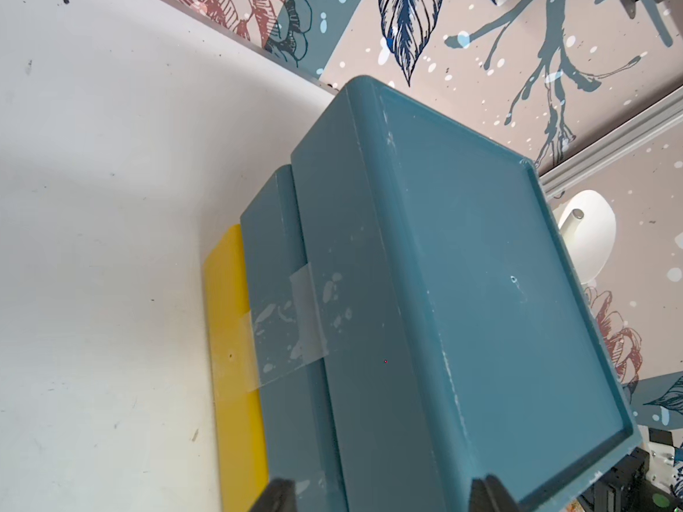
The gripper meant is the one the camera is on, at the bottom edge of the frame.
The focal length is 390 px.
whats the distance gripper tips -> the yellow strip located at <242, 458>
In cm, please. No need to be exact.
Estimated at 20 centimetres.
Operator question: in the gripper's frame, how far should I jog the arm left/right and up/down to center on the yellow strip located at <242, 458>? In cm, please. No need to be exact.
Move the gripper 9 centimetres to the left and 13 centimetres down.
